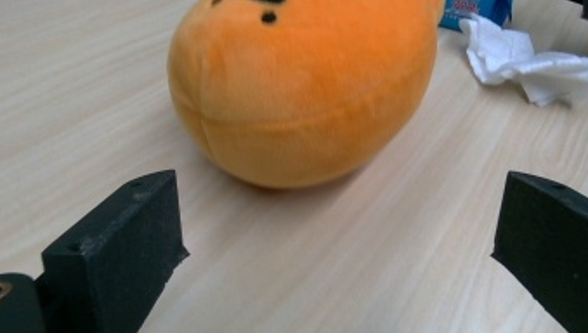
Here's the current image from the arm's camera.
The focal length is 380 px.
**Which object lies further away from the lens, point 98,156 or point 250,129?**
Point 98,156

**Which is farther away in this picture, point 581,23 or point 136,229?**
Point 581,23

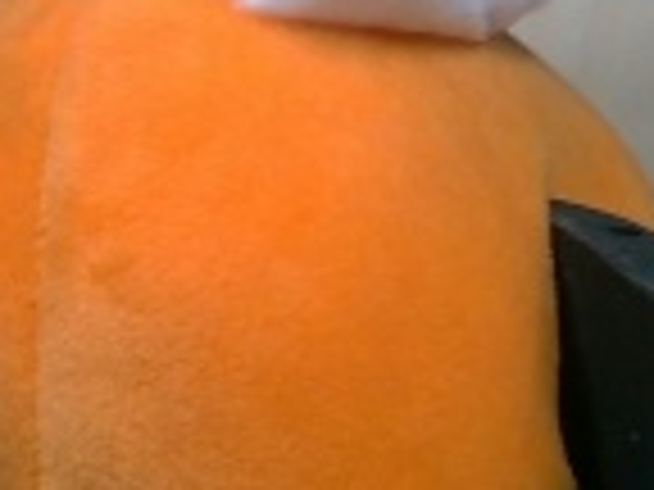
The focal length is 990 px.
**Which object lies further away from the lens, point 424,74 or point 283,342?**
Point 424,74

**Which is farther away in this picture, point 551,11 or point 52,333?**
Point 551,11

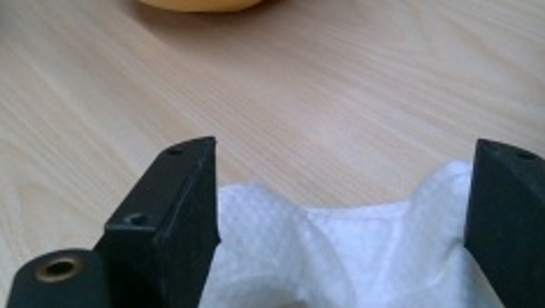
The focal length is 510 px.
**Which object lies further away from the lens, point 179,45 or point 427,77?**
Point 179,45

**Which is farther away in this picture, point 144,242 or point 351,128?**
Point 351,128

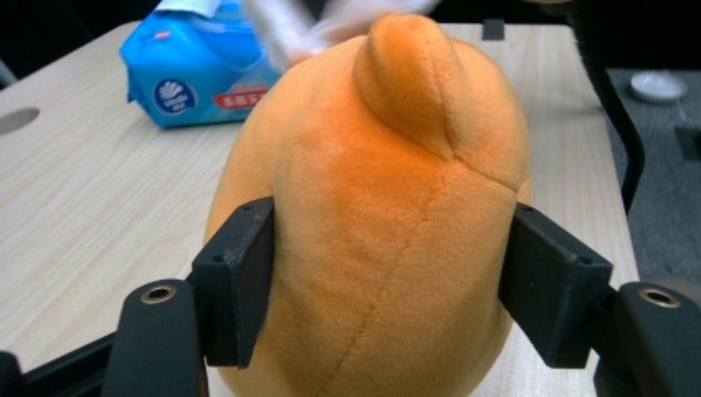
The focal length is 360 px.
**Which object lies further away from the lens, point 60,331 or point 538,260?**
Point 60,331

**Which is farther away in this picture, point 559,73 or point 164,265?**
Point 559,73

